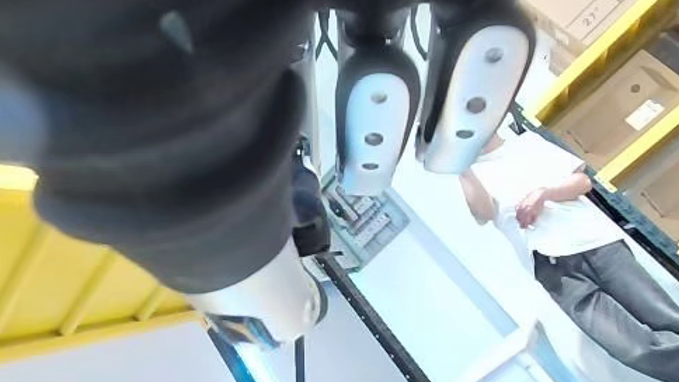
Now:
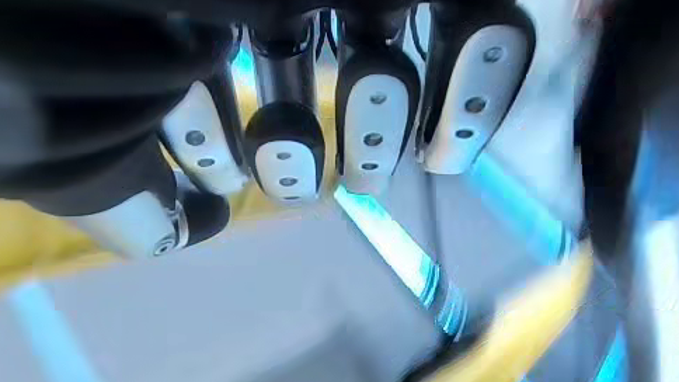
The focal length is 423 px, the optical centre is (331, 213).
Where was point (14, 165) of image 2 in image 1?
on the gripper
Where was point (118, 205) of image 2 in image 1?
moved
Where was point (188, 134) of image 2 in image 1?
moved
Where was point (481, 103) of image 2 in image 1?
on the gripper
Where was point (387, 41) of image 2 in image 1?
on the gripper
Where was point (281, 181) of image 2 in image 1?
moved
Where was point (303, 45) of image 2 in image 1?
on the gripper
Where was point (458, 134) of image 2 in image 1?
on the gripper
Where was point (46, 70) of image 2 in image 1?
on the gripper
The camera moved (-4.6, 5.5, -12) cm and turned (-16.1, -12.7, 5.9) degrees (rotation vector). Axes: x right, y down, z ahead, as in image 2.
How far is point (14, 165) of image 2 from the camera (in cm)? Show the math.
Same point in image 1: it moves with the camera, so can't triangulate
Estimated depth ≈ 6.2 cm
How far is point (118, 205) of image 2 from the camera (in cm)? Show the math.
Same point in image 1: it moved, so can't triangulate
Estimated depth ≈ 8.1 cm
